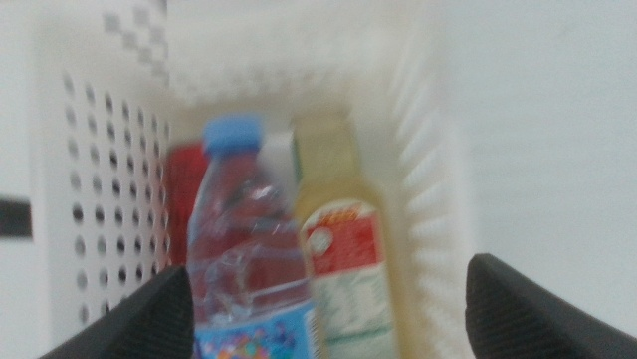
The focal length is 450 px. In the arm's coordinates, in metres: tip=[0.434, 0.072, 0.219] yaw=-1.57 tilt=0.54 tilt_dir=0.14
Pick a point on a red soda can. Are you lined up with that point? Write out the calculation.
Red soda can: pixel (184, 184)
Going straight down, the gripper lands at: (348, 274)
Offset right in the image ~ -0.102 m
Offset up in the image ~ 0.057 m
Image right, in the arm's axes = (cos(yaw), sin(yaw)) = (cos(-1.57), sin(-1.57)) = (0.001, -1.000)
Image up, in the arm's axes = (-sin(yaw), cos(yaw)) = (1.000, 0.001)
Move = offset right * image right + offset up * image up = -0.102 * (0.001, -1.000) + 0.057 * (1.000, 0.001) = (0.057, 0.102) m
Goal = tip + move = (0.434, 0.072) + (0.057, 0.102) = (0.491, 0.174) m
Length of the move = sqrt(0.057**2 + 0.102**2) = 0.117 m
Lined up (within 0.02 m)? 0.117 >= 0.02, so no
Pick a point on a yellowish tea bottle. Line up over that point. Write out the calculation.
Yellowish tea bottle: pixel (342, 248)
Going straight down, the gripper lands at: (348, 274)
Offset right in the image ~ -0.003 m
Offset up in the image ~ 0.014 m
Image right, in the arm's axes = (cos(yaw), sin(yaw)) = (cos(-1.57), sin(-1.57)) = (0.001, -1.000)
Image up, in the arm's axes = (-sin(yaw), cos(yaw)) = (1.000, 0.001)
Move = offset right * image right + offset up * image up = -0.003 * (0.001, -1.000) + 0.014 * (1.000, 0.001) = (0.014, 0.003) m
Goal = tip + move = (0.434, 0.072) + (0.014, 0.003) = (0.448, 0.075) m
Length of the move = sqrt(0.014**2 + 0.003**2) = 0.014 m
Already lined up (within 0.02 m)? 0.014 < 0.02, so yes
